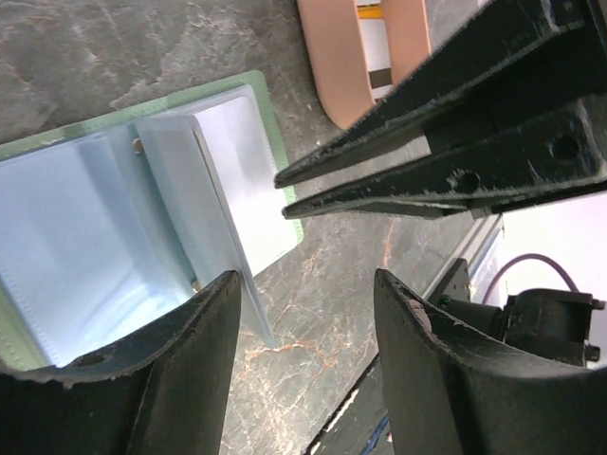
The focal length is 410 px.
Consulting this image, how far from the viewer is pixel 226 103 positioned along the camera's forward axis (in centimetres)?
19.5

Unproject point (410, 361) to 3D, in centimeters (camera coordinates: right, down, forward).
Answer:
(2.4, 3.0, 9.2)

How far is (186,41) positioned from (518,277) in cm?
68.3

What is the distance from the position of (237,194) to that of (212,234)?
0.044 meters

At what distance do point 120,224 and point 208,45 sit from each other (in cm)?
10.0

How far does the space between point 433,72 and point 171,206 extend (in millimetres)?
118

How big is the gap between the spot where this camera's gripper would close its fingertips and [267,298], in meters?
0.103

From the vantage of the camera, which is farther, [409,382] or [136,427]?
[409,382]

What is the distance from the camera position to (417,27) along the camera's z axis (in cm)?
30.1

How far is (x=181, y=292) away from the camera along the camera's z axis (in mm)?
192

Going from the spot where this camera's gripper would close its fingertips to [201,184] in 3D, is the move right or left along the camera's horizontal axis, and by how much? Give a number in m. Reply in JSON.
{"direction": "left", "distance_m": 0.038}

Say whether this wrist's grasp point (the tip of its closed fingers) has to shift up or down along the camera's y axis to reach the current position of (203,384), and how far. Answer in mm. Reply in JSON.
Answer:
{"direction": "down", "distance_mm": 17}

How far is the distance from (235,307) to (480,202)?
10.6 centimetres

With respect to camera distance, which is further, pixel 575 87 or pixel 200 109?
pixel 200 109

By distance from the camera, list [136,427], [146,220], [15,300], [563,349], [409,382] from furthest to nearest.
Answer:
1. [563,349]
2. [146,220]
3. [15,300]
4. [409,382]
5. [136,427]

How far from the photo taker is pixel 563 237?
627 mm

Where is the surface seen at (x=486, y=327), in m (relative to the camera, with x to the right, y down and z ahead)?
(0.178, 0.098, 0.396)

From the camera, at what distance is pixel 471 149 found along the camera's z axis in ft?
0.441

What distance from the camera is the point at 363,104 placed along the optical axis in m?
0.250

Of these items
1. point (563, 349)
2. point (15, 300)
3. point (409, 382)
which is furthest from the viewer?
point (563, 349)

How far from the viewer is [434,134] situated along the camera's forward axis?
17.0 cm

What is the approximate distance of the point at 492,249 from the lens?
2.036 ft

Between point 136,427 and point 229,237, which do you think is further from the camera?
point 229,237

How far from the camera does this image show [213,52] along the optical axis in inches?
8.15

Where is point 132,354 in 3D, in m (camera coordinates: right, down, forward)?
(-0.032, 0.024, 0.077)

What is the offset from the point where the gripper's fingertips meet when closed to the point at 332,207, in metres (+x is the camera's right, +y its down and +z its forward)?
(0.011, -0.027, 0.019)

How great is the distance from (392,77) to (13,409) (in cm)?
33.1
